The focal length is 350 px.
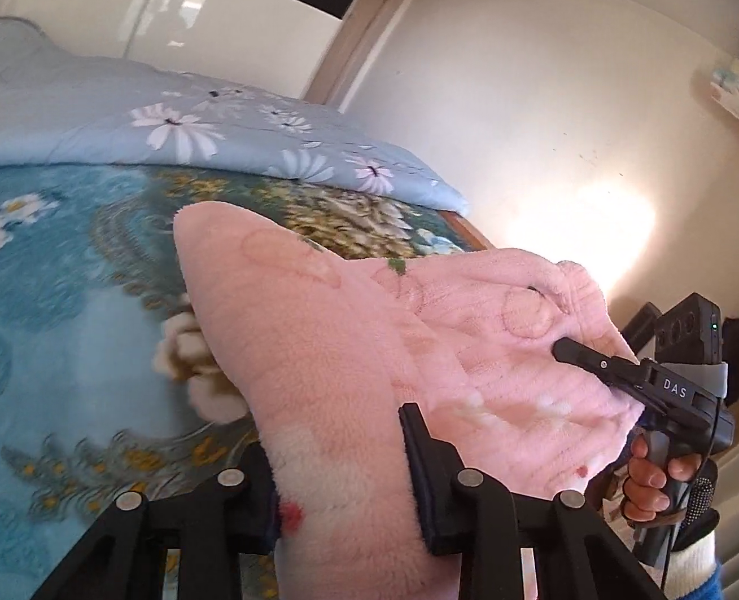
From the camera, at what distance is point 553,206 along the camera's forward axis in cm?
190.1

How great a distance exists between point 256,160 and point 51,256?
0.432 m

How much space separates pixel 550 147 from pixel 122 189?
231.3cm

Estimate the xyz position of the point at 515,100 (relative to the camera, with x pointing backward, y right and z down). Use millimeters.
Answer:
(-2053, 1074, -1456)

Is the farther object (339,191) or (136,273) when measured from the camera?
(339,191)

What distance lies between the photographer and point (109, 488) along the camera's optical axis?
0.525ft

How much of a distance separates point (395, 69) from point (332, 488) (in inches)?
148.47

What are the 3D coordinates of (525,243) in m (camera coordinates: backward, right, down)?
(-2.055, 1.008, -0.372)

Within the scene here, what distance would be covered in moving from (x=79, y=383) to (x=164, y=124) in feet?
1.686

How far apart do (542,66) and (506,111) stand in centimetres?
49.1

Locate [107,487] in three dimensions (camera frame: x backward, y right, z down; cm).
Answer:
(-16.0, -17.8, 12.7)

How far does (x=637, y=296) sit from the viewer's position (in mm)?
1490

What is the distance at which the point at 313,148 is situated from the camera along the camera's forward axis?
2.409ft

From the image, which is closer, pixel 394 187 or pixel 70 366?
pixel 70 366

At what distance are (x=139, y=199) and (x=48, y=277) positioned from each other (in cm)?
20.3

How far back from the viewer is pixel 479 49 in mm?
2230

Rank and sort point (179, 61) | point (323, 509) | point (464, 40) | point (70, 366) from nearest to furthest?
point (323, 509) < point (70, 366) < point (179, 61) < point (464, 40)

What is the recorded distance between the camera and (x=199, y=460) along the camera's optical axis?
0.707 ft

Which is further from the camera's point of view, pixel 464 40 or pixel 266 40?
pixel 464 40

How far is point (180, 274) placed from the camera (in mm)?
346

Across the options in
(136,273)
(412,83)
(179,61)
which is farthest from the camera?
(412,83)

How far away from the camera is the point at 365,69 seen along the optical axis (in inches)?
129.22

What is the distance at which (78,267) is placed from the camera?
0.273 metres
